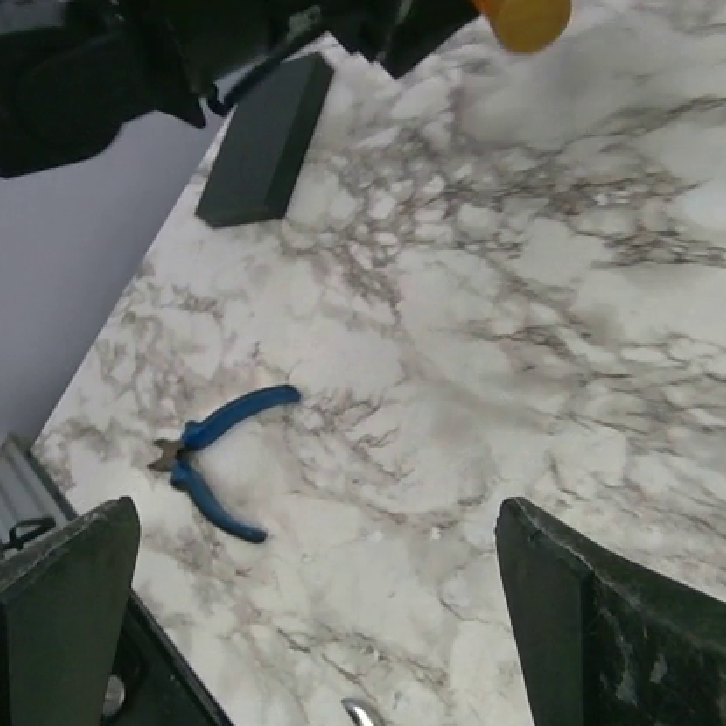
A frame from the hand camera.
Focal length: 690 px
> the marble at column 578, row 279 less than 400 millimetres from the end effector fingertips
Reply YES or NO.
YES
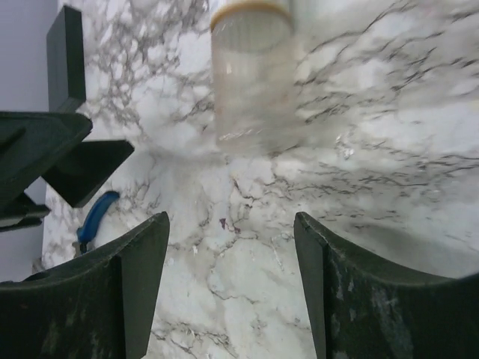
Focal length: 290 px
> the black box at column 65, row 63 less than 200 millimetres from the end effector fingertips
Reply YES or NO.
NO
